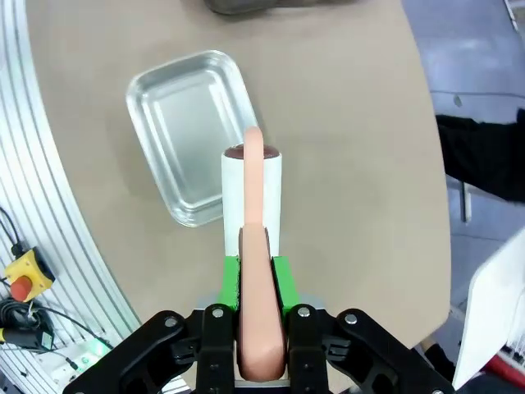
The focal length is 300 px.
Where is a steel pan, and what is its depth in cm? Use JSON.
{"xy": [193, 132], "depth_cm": 36.6}
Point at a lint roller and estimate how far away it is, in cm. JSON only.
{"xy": [252, 198], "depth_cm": 18.3}
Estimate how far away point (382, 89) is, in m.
0.427
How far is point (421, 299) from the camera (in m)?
0.551
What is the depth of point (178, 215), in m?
0.330
